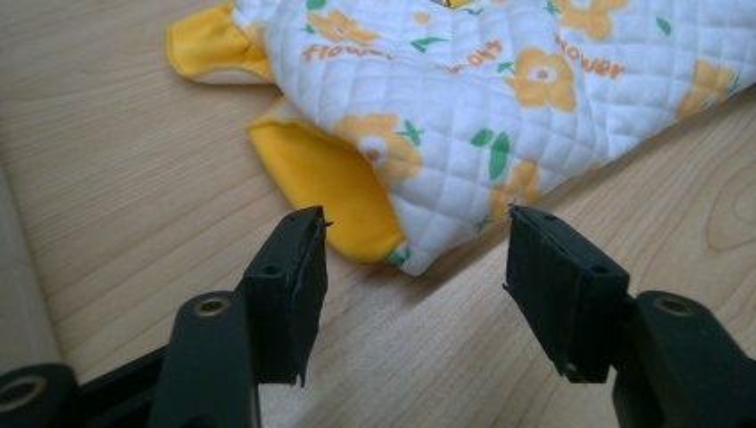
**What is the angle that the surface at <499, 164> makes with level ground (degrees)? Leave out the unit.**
38

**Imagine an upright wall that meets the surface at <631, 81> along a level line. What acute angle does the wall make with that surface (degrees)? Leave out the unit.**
60

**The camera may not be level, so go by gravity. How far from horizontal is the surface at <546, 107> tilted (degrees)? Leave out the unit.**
19

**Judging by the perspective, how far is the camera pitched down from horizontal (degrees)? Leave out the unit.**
60

